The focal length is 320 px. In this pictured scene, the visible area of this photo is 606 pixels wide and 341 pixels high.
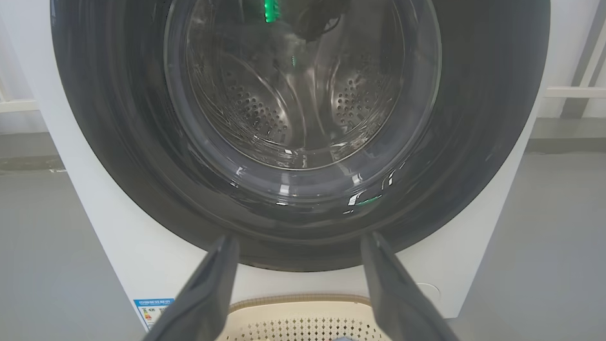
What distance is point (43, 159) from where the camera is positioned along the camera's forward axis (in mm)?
1069

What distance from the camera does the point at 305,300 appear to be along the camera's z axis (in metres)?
0.504

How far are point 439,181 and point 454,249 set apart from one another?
0.558ft

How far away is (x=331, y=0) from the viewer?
13.68 inches

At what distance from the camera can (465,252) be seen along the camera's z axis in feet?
1.636

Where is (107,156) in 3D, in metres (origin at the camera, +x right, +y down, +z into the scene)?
(-0.216, -0.015, 0.355)

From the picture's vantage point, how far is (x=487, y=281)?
67.9 cm

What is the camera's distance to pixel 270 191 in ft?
1.410

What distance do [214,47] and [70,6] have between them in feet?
0.443

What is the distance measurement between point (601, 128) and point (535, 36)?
1.455 m

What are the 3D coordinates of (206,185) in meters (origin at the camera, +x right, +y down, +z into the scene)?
(-0.119, 0.019, 0.396)

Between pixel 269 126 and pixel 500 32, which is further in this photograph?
pixel 269 126

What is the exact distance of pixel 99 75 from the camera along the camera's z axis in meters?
0.321

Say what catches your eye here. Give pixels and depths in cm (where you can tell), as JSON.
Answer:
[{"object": "basket", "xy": [295, 329], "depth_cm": 51.8}, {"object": "glass bowl window", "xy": [303, 70]}]

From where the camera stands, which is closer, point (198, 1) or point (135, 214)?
point (198, 1)

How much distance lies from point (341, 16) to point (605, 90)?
149.7 centimetres

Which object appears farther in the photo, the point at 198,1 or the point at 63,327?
the point at 63,327

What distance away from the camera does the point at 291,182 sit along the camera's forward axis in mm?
447
